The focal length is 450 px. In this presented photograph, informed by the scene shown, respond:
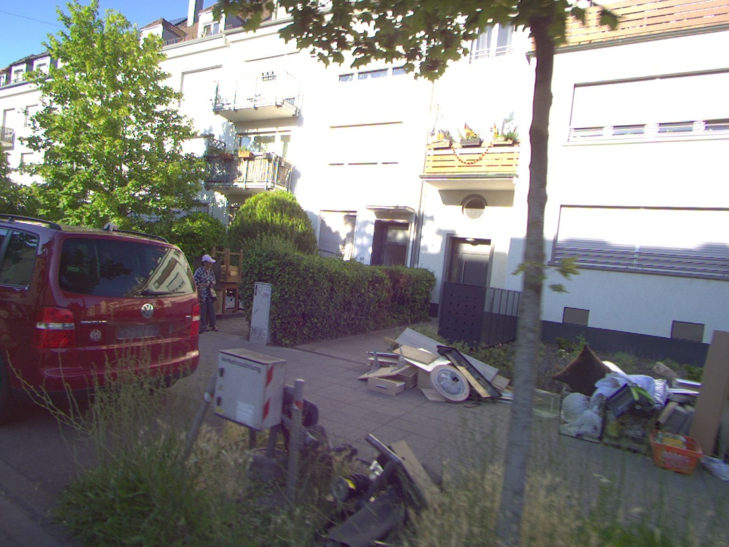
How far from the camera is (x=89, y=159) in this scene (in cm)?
1331

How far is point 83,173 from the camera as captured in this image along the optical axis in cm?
1542

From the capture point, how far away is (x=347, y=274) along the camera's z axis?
902 cm

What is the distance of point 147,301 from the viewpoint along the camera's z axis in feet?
12.7

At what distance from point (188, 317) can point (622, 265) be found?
10.3 meters

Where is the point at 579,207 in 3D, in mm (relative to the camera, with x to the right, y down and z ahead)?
(5329, -1567, 11450)

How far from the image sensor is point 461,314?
337 inches

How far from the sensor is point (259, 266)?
26.4 ft

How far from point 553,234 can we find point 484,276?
12384 millimetres

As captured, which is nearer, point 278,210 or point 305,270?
point 305,270

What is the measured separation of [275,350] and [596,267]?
7.97 meters

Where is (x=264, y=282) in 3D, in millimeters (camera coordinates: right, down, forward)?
(-1838, 161, 8148)

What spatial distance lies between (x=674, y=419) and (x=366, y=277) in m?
5.97

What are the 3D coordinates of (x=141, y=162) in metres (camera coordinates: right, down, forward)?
(-7.23, -3.45, 14.43)

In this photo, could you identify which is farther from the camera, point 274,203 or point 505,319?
point 274,203

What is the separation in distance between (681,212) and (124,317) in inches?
454

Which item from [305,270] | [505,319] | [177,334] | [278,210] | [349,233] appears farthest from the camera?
[349,233]

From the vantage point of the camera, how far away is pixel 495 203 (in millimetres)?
13761

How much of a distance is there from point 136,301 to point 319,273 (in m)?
4.53

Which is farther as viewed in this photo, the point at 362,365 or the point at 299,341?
the point at 299,341

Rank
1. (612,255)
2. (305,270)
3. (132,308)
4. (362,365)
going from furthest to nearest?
(612,255), (305,270), (362,365), (132,308)

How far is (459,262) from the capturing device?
47.5 feet

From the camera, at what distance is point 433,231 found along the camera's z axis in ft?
48.0
